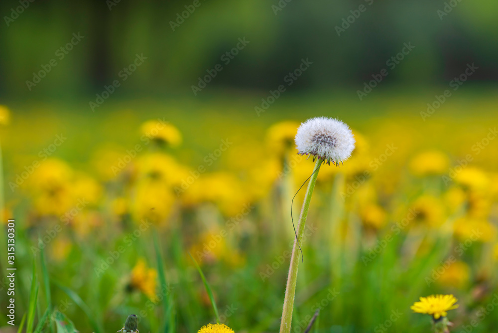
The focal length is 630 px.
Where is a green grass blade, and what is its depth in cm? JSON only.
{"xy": [207, 289], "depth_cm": 51.5}
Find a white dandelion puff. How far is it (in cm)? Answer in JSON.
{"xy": [325, 139], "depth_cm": 45.8}
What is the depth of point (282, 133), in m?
0.699
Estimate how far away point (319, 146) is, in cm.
45.6
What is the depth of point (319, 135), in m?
0.460
